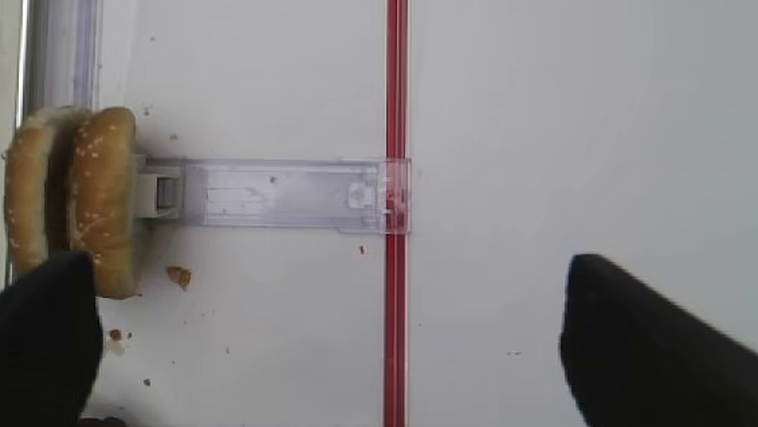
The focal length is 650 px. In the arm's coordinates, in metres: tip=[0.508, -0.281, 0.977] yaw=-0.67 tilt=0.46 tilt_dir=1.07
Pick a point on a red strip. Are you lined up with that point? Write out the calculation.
Red strip: pixel (399, 355)
Going straight down, the gripper lands at: (361, 220)
Gap right in the picture ≈ 0.019 m
Gap up in the picture ≈ -0.066 m
Picture right, in the arm's axes = (cos(yaw), sin(yaw)) = (cos(-0.67), sin(-0.67)) = (0.784, -0.621)
Picture up, in the arm's axes = (-sin(yaw), cos(yaw)) = (0.621, 0.784)
Move = gap right * picture right + gap up * picture up = 0.019 * (0.784, -0.621) + (-0.066) * (0.621, 0.784) = (-0.026, -0.064) m
Target = tip + move = (0.508, -0.281) + (-0.026, -0.064) = (0.482, -0.345) m
Length of the move = sqrt((-0.026)^2 + (-0.064)^2) = 0.069 m
Lined up (within 0.02 m)? 0.069 >= 0.02, so no
